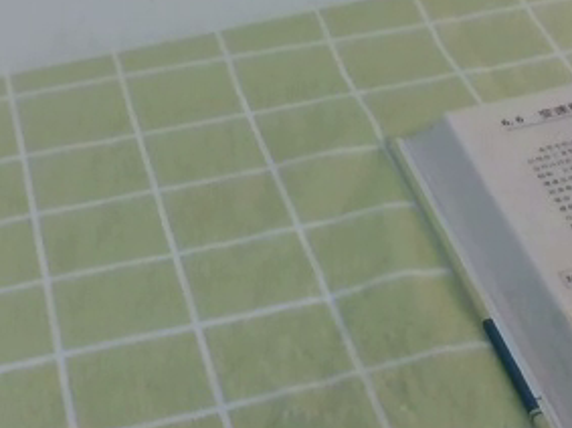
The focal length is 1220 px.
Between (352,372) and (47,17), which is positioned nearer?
(352,372)

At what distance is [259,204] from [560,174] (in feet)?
0.382

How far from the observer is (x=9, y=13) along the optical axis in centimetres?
53.5

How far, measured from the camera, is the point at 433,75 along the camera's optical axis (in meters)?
0.540

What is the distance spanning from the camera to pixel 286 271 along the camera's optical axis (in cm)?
44.6

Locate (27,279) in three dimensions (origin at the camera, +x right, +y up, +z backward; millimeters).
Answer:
(-95, -24, -449)

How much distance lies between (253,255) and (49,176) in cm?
9.8

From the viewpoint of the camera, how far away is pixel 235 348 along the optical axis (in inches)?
16.41

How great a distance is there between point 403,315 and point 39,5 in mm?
224

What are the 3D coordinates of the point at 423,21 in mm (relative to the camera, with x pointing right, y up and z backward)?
(64, 90, -572)

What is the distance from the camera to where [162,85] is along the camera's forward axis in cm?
54.1

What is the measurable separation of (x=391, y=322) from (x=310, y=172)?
0.091 m

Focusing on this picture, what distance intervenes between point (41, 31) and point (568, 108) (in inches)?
9.08

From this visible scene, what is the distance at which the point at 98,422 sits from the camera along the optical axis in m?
0.394

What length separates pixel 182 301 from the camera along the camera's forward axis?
43.6 centimetres

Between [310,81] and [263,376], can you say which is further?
[310,81]

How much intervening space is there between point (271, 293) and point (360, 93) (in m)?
0.129

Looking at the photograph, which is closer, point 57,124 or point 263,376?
point 263,376

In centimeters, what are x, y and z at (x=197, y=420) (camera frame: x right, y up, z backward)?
(-2.9, -6.7, -39.2)

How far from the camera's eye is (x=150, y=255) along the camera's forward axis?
456 millimetres

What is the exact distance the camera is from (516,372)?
400 millimetres
